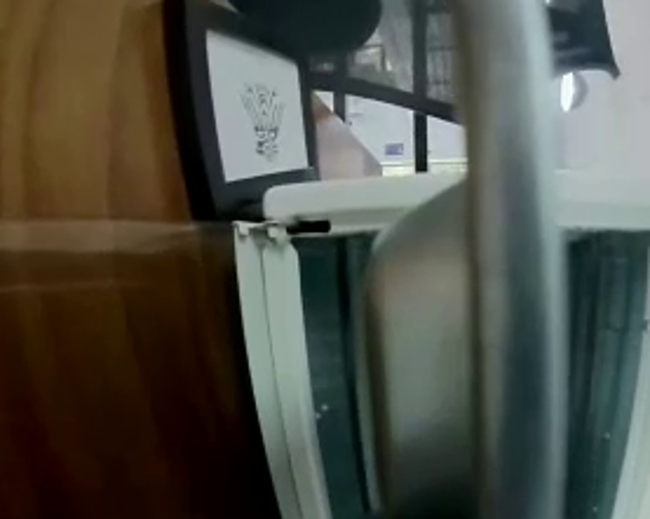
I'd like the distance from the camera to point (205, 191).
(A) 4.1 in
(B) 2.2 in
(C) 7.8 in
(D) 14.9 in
(C)

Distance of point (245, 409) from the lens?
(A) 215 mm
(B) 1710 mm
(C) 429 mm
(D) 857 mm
(A)

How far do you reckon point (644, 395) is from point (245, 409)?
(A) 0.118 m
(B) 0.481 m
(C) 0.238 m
(C)

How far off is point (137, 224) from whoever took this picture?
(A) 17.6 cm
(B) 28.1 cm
(A)

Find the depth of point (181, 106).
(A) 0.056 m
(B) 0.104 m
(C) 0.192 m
(C)

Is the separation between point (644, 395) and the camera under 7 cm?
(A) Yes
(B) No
(B)

